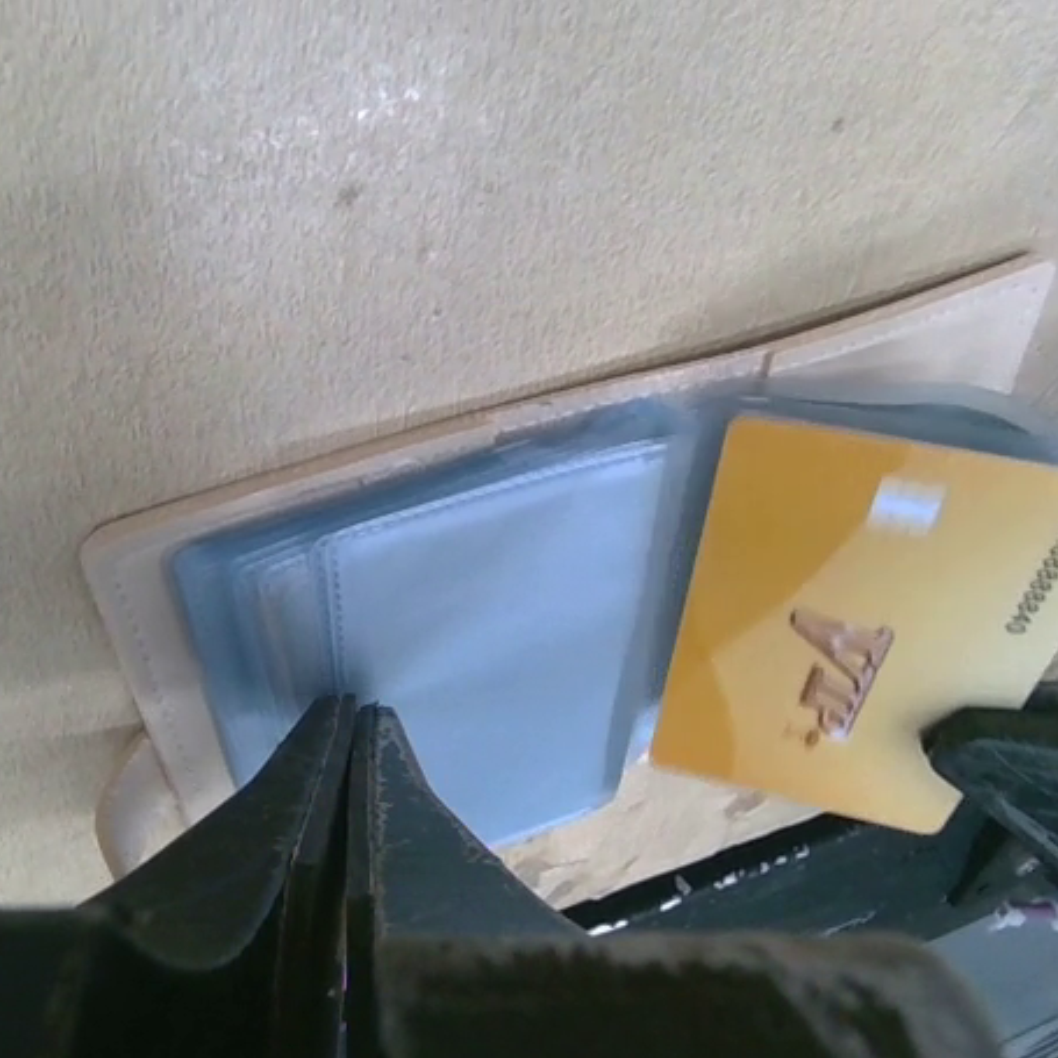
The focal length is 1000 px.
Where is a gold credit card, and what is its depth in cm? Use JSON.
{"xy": [896, 605], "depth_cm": 15.2}
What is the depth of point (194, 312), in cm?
11.5
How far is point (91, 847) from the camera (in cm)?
17.3
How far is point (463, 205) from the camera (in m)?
0.119
